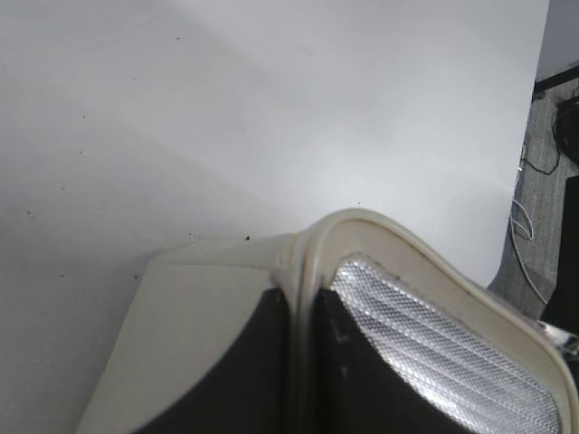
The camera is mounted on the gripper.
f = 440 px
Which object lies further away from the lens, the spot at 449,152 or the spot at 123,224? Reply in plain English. That would be the spot at 449,152.
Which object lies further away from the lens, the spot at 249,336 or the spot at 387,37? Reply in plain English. That would be the spot at 387,37.
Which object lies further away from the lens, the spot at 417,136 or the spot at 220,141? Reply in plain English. That would be the spot at 417,136.
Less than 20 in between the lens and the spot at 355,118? yes
